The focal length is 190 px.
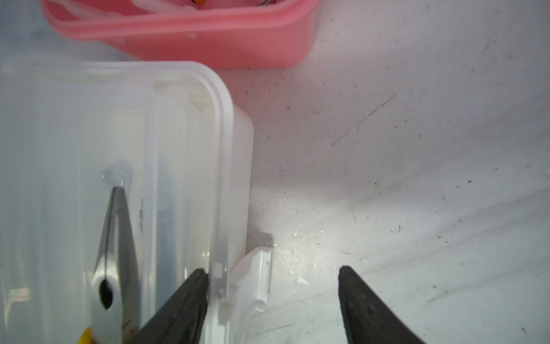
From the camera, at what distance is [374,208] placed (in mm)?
150

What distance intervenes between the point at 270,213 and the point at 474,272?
155 mm

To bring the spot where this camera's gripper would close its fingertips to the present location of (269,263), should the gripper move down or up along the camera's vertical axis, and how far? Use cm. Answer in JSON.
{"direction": "down", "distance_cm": 2.4}

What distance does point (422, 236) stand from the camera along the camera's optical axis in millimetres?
145

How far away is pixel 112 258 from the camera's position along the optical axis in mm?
98

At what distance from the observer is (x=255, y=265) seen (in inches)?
6.10

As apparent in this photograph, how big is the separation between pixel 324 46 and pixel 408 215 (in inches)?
5.34

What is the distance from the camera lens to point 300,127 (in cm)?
15.5

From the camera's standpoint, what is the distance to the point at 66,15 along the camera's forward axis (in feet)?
0.359

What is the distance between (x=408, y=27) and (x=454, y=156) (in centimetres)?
9.3

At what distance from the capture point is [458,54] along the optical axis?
133 millimetres

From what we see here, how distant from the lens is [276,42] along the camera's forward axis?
0.108 metres

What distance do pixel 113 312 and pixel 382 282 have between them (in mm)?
178

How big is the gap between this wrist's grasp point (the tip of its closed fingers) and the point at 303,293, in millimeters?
88

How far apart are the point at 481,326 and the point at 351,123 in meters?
0.171

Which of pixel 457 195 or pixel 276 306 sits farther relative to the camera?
pixel 276 306

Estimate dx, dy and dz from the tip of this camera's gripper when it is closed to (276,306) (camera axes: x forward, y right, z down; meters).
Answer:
(0.074, 0.004, 0.062)

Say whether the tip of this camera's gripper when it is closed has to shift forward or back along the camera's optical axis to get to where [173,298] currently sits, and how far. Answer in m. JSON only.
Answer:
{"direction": "back", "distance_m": 0.021}

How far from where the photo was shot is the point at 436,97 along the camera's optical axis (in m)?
0.137

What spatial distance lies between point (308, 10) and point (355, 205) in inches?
4.88

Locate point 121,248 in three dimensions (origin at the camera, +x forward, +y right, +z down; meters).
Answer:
(0.100, -0.078, 0.038)

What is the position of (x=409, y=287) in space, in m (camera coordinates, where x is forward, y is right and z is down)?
(0.149, 0.107, 0.086)

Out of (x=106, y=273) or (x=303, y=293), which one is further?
(x=303, y=293)

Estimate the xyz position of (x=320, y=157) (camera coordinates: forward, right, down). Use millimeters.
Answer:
(154, 39, -9)
